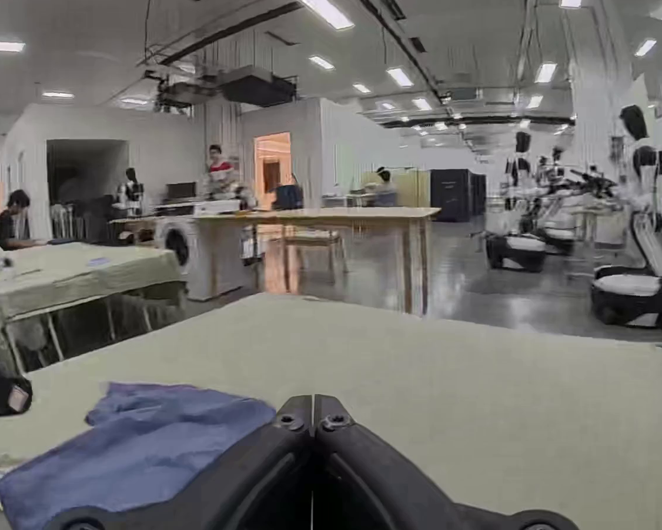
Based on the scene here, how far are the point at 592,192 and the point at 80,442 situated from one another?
10.068ft

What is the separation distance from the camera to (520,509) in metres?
0.336

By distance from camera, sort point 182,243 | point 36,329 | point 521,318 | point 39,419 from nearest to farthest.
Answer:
point 39,419 < point 36,329 < point 521,318 < point 182,243

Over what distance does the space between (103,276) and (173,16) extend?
258.53 inches

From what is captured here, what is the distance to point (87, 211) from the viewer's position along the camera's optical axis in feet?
18.021

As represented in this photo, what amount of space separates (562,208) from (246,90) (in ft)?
20.635

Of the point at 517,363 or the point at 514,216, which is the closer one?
the point at 517,363

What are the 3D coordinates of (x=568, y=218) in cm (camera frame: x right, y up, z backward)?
(347.3, 65.5, -406.9)

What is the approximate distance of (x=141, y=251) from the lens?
6.576 feet

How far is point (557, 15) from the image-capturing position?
4.346 meters

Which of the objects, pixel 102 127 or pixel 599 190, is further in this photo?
pixel 102 127

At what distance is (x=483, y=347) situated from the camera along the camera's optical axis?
842 mm

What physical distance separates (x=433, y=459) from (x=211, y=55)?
8.515 m

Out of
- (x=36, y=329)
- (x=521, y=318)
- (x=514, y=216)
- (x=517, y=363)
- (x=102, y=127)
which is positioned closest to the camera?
(x=517, y=363)

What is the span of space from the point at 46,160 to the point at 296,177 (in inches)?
215.86

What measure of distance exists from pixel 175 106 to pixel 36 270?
6.963m

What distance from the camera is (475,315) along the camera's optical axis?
2.293 metres

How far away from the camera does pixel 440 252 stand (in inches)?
186.42

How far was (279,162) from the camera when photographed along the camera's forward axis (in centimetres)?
780.0

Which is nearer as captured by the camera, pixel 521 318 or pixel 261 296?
pixel 261 296

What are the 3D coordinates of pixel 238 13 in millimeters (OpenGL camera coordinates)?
(-1823, 5107, -5348)

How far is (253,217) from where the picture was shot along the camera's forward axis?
2.196 meters

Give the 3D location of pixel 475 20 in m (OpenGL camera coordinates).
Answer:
(3.320, 5.424, -5.732)
